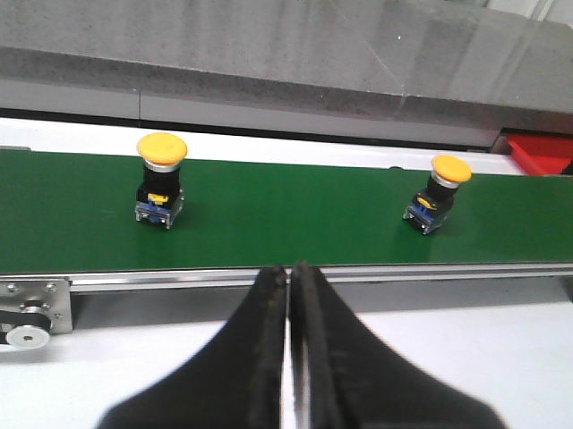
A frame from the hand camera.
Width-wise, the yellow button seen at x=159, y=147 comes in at 1.4 inches.
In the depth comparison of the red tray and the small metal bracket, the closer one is the small metal bracket.
